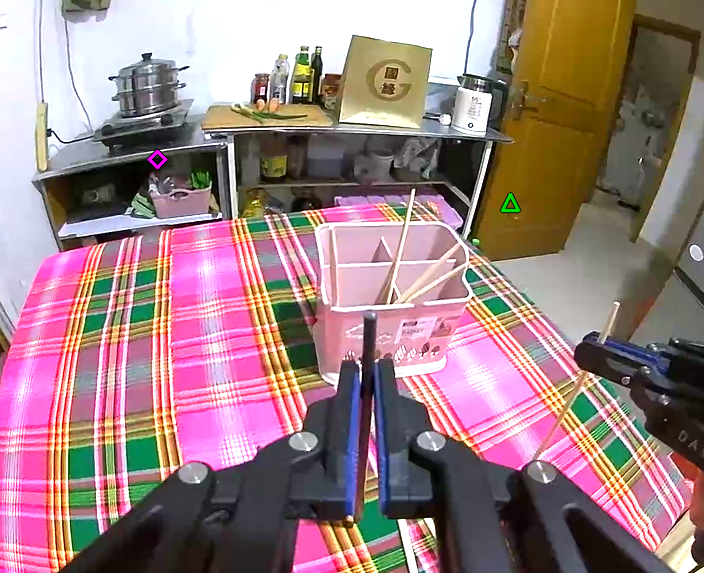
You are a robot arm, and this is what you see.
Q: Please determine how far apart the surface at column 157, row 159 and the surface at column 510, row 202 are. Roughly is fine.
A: Approx. 158 centimetres
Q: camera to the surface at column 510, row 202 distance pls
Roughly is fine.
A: Approx. 161 centimetres
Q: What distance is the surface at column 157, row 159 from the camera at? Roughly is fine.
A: Approx. 110 centimetres
